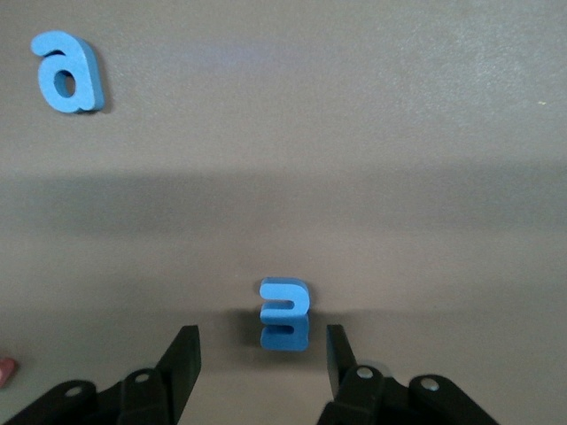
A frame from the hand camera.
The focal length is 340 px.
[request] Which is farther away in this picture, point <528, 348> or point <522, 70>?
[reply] point <528, 348>
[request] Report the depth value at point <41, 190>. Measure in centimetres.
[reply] 17.1 cm
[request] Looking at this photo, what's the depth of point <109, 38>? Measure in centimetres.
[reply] 15.2 cm
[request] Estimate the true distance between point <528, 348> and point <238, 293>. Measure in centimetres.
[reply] 15.0 cm
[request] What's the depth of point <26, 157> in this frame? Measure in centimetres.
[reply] 16.7 cm
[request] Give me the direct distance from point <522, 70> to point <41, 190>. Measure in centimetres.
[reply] 23.0 cm
